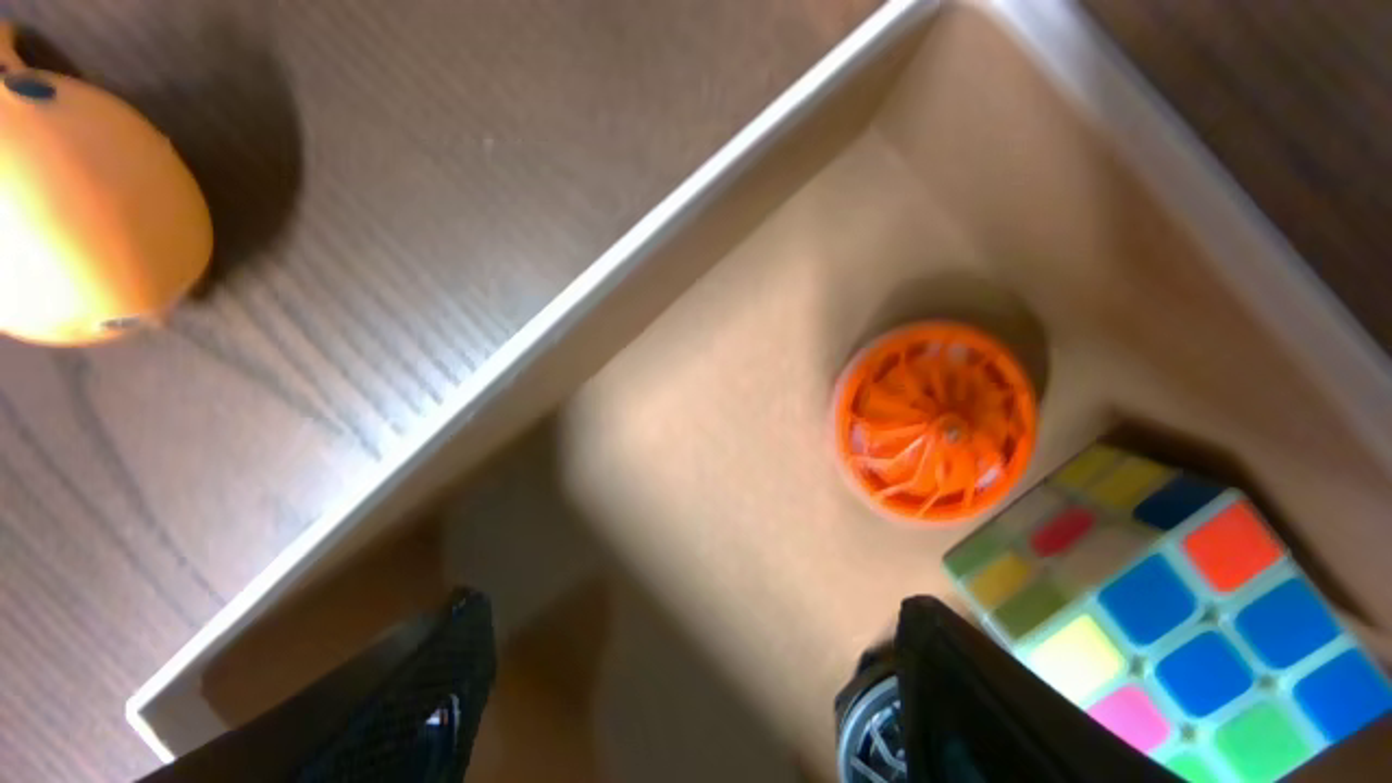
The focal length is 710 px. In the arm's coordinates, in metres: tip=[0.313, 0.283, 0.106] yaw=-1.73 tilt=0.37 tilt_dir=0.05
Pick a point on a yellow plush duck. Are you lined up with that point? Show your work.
Yellow plush duck: at (103, 207)
Going straight down, the gripper lands at: (722, 483)
Gap right in the image ≈ -0.144 m
Gap up in the image ≈ 0.072 m
Image right, in the arm's axes = (cos(yaw), sin(yaw)) = (cos(-1.73), sin(-1.73)) = (-0.159, -0.987)
Image up, in the arm's axes = (-sin(yaw), cos(yaw)) = (0.987, -0.159)
Move = gap right × image right + gap up × image up = -0.144 × (-0.159, -0.987) + 0.072 × (0.987, -0.159) = (0.094, 0.131) m
Goal = tip + move = (0.313, 0.283) + (0.094, 0.131) = (0.407, 0.414) m
Distance to move = √(0.094² + 0.131²) = 0.161 m
Lined up (within 0.02 m)? 0.161 ≥ 0.02, so no
